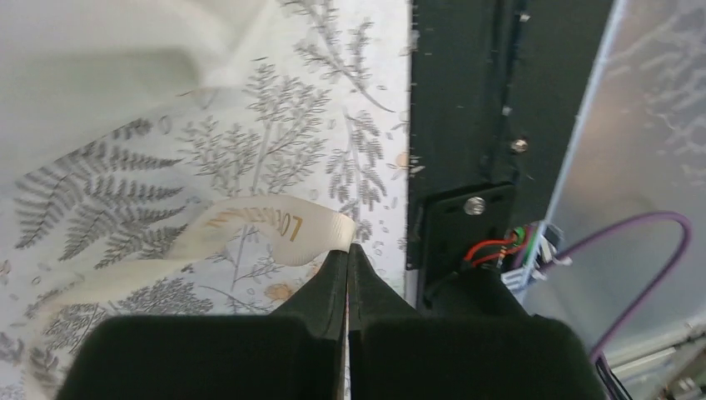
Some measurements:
### What's the spatial distance between the spot at <284, 167> and the spot at <105, 24>? (Unit: centimetres)
10.2

### what is distance of the spot at <213, 261> to the camera
(Unit: centimetres)
23.3

### Estimate depth: the spot at <162, 232>. (Unit: centimetres)
21.0

